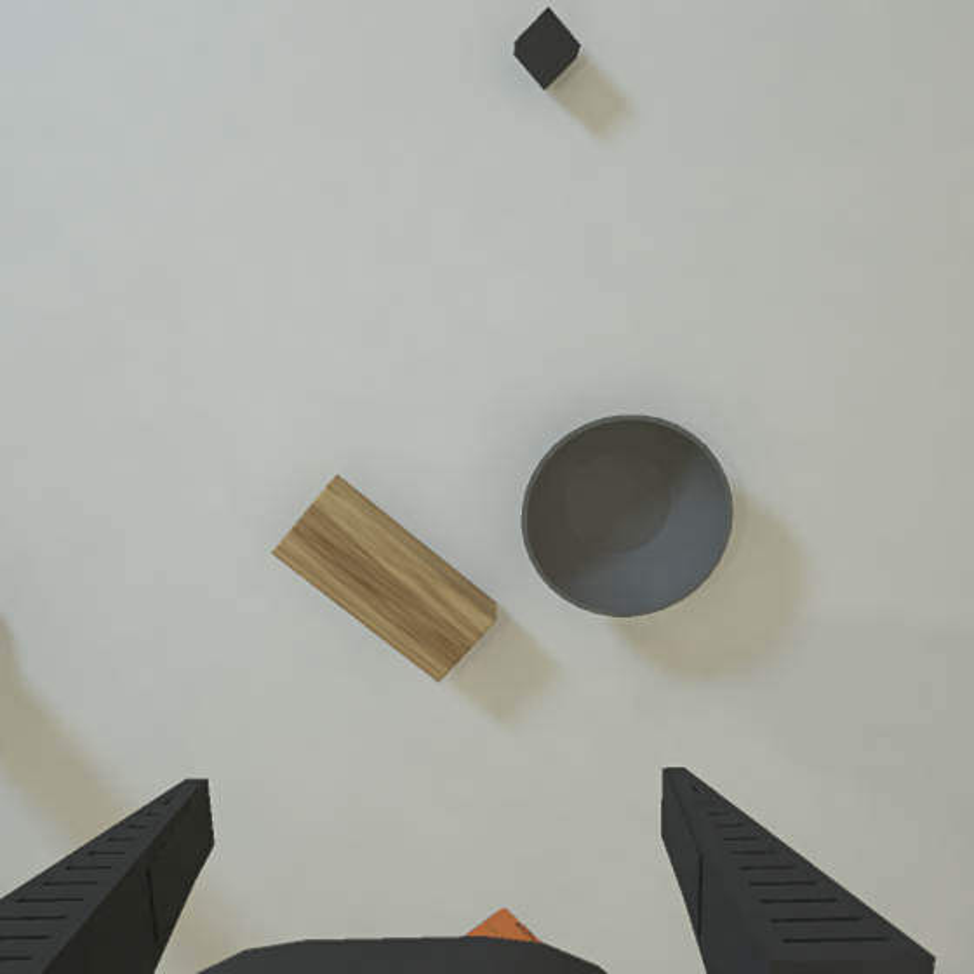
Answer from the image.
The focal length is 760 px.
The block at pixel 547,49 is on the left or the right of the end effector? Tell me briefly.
Easy: right.

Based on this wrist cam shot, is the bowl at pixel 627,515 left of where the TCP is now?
no

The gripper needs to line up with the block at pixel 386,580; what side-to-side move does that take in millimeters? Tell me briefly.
46 millimeters left, roughly.

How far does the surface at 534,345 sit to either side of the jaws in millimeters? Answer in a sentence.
That's 39 millimeters right.

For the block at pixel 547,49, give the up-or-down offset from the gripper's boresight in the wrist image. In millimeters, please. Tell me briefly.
Roughly 241 millimeters up.

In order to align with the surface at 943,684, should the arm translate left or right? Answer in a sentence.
For the surface at 943,684, it's right.

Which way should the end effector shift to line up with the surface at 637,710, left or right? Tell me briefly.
right

